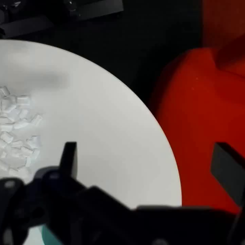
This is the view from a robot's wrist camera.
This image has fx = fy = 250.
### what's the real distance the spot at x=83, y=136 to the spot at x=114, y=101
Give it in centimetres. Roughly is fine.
Just about 12 cm.

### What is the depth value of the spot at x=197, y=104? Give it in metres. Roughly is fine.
1.04 m.

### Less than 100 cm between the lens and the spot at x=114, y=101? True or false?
true

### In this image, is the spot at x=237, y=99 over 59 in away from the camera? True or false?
false

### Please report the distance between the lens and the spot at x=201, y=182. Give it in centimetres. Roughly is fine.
Estimated at 108 cm.

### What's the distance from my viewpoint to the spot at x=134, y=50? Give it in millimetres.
Roughly 1553 mm from the viewpoint.

